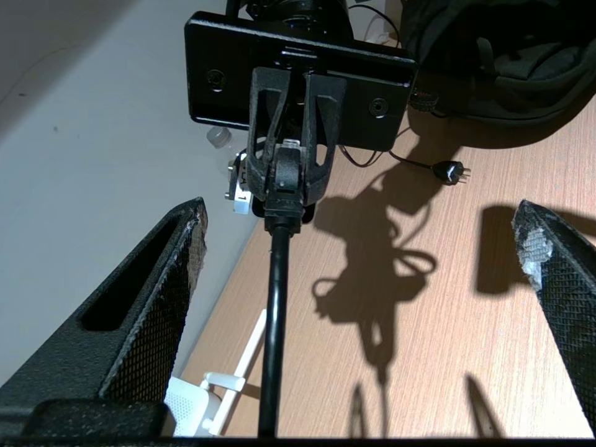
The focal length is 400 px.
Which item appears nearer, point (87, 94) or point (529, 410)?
point (529, 410)

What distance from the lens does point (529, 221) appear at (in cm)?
10.5

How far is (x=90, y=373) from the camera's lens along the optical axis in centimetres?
6.7

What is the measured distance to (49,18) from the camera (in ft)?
1.74

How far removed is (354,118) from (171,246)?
148 millimetres

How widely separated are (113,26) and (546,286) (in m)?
0.65

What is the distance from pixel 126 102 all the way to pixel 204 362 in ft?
1.31

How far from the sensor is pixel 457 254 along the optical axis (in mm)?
488

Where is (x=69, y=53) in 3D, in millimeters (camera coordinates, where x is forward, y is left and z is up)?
(545, 295, 221)

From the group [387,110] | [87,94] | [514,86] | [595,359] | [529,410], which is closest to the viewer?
[595,359]

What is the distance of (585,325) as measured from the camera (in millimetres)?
82

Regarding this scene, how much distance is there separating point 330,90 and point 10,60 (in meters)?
0.49

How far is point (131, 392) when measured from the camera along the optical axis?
7.4 cm

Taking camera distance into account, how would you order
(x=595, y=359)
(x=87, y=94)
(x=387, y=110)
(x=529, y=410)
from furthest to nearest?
(x=87, y=94), (x=529, y=410), (x=387, y=110), (x=595, y=359)

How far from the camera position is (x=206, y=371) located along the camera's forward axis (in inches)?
24.05

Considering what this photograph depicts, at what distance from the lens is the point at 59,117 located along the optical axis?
0.54 meters

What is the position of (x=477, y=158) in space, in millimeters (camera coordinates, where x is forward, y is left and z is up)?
(554, -253, 92)

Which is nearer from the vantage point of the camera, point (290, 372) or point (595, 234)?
point (595, 234)

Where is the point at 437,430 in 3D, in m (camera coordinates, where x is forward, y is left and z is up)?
(0.387, -0.139, -0.205)

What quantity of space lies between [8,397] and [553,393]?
422mm

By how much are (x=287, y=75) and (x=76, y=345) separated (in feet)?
0.50

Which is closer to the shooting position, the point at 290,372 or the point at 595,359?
the point at 595,359

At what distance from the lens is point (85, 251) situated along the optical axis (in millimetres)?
552
